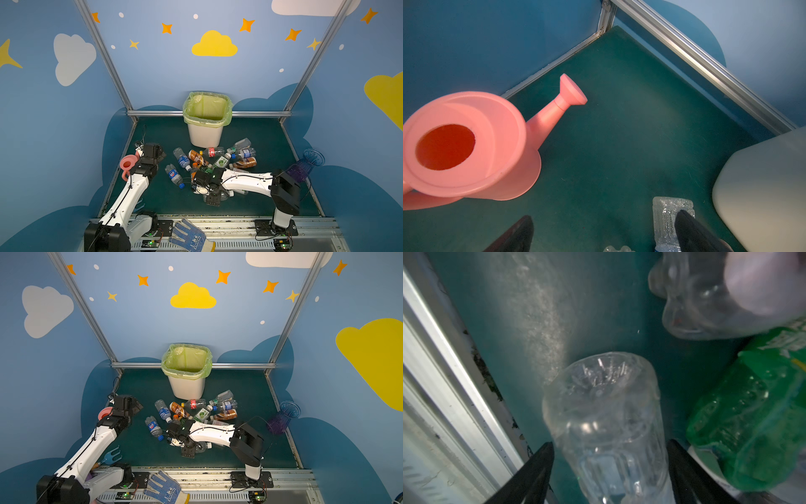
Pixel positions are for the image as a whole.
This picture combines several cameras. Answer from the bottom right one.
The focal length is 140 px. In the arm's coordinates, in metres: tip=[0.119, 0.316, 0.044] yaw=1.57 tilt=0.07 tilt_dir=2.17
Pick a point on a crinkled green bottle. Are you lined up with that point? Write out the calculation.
Crinkled green bottle: at (752, 415)
Where the gripper would land: (602, 411)
Error right in the image ≈ 0.087 m
Error up in the image ≈ 0.026 m, ignoring height (the point only appears below the landing spot because of the viewpoint)
Image right, in the arm's axes = (cos(yaw), sin(yaw)) = (cos(1.57), sin(1.57)) = (0.001, 1.000)
Image up, in the arm's axes = (-sin(yaw), cos(yaw)) = (-1.000, 0.001)
Move = error right × image right + error up × image up = 0.087 × (0.001, 1.000) + 0.026 × (-1.000, 0.001) = (-0.026, 0.087) m
Goal = tip + move = (0.119, 0.316) + (-0.026, 0.087) = (0.093, 0.403) m
Distance to move = √((-0.026)² + 0.087²) = 0.091 m
Lined up (within 0.02 m)? 0.091 ≥ 0.02, so no
